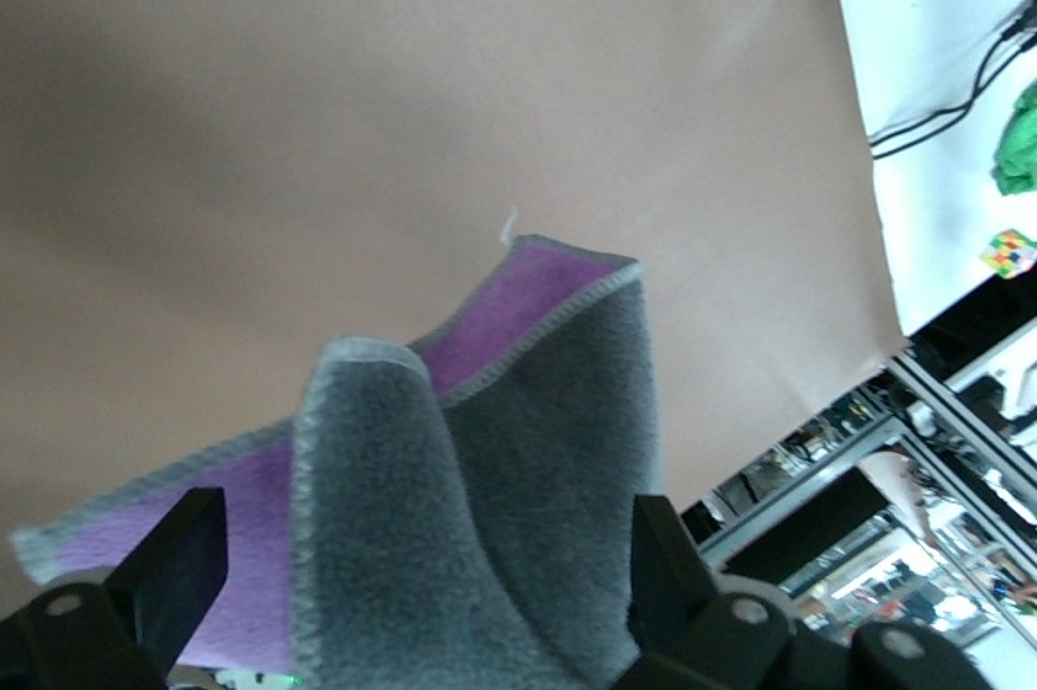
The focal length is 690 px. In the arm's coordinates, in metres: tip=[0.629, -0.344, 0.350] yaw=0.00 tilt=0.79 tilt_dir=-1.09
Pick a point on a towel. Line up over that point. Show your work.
Towel: at (429, 525)
Where the gripper would land: (430, 531)
Error right in the picture ≈ -0.001 m
Error up in the picture ≈ 0.006 m
Picture right, in the arm's axes = (cos(yaw), sin(yaw)) = (cos(0.00), sin(0.00)) = (1.000, 0.000)
Picture up, in the arm's axes = (-sin(yaw), cos(yaw)) = (0.000, 1.000)
Move = error right × picture right + error up × picture up = -0.001 × (1.000, 0.000) + 0.006 × (0.000, 1.000) = (-0.001, 0.006) m
Target = tip + move = (0.629, -0.344) + (-0.001, 0.006) = (0.628, -0.338) m
Length of the move = √((-0.001)² + 0.006²) = 0.006 m
Lined up to begin with (within 0.02 m)? 0.006 < 0.02, so yes
